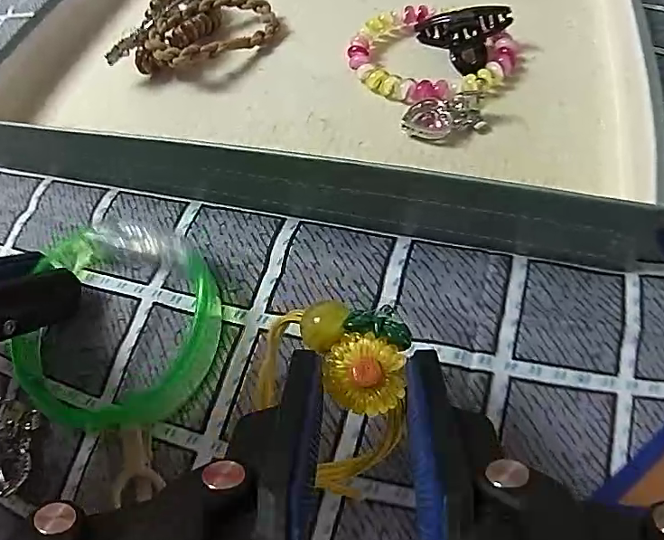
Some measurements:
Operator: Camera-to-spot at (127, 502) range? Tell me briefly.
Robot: The camera is 148 mm from the spot at (127, 502).
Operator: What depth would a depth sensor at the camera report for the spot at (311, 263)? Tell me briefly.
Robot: Somewhere near 183 mm.
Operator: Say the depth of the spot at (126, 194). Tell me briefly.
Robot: 210 mm from the camera.
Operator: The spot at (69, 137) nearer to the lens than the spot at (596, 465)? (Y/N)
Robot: N
